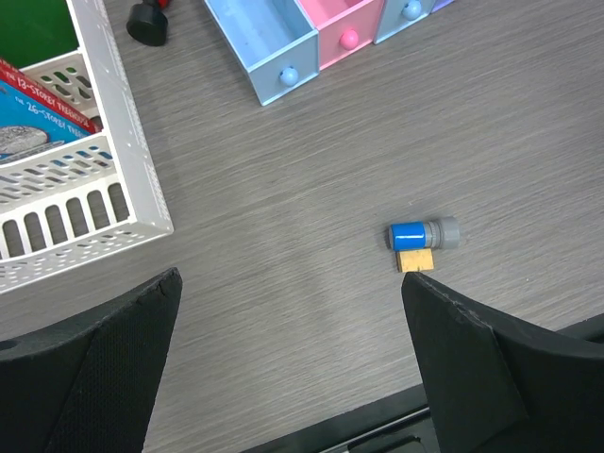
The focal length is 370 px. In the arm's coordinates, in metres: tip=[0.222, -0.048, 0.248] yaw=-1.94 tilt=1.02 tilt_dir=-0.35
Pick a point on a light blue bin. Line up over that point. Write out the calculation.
Light blue bin: at (271, 37)
Spot straight below the gripper: (303, 279)
Error right in the image ~ -0.035 m
Error up in the image ~ 0.271 m
Image right, in the arm's axes = (cos(yaw), sin(yaw)) = (cos(-1.94), sin(-1.94)) = (-0.361, -0.933)
Image up, in the arm's axes = (-sin(yaw), cos(yaw)) = (0.933, -0.361)
Move = error right * image right + error up * image up = -0.035 * (-0.361, -0.933) + 0.271 * (0.933, -0.361) = (0.265, -0.065) m
Goal = tip + move = (0.222, -0.048) + (0.265, -0.065) = (0.487, -0.113) m
Length of the move = sqrt(0.265**2 + (-0.065)**2) = 0.273 m
Lined up already (within 0.02 m)? 0.273 >= 0.02, so no
